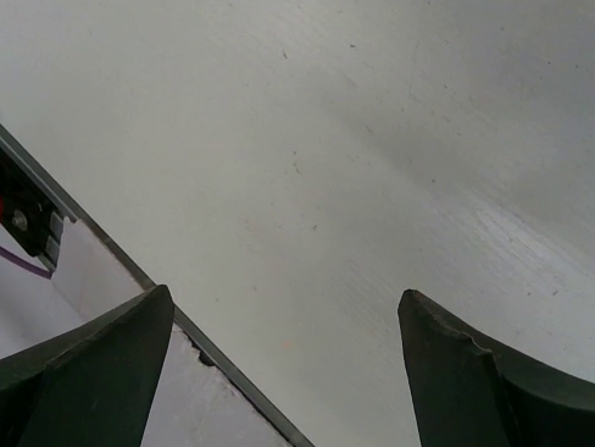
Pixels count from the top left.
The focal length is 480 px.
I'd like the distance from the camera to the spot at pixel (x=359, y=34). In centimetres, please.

About 21.7 cm from the camera.

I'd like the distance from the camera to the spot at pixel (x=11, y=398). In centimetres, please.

About 6.7 cm from the camera.

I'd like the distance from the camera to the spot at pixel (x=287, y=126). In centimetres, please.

About 25.2 cm from the camera.

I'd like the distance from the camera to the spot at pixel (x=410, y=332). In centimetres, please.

About 13.6 cm from the camera.

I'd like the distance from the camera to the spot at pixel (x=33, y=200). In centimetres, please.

About 41.3 cm from the camera.

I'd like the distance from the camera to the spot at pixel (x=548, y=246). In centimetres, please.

About 19.7 cm from the camera.

